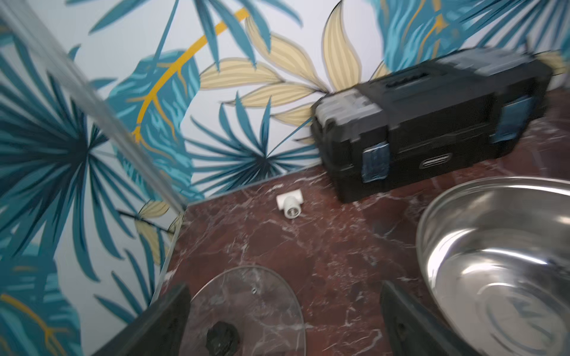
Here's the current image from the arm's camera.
To be in line with the shiny round steel pot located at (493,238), the fingertips should slide 32 centimetres right.
Before approaching the black toolbox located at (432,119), the arm must first move 26 centimetres right and 1 centimetre up.
Only counting the approach direction, the black toolbox is forward of the fingertip plane by 30 centimetres.
The forward distance from the fingertips along the gripper's axis to the shiny round steel pot is 17 centimetres.
